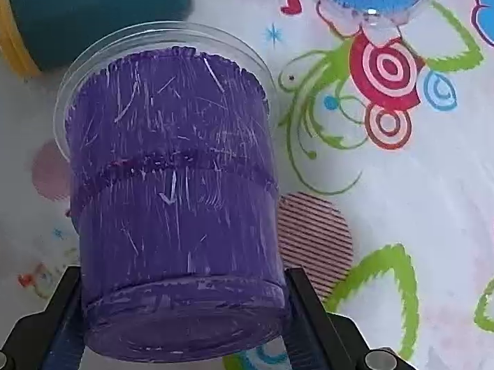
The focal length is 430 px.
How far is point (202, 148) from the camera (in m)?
0.104
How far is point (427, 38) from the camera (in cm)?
24.6
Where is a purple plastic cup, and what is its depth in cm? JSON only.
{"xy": [172, 195], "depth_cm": 9.7}
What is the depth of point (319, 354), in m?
0.081
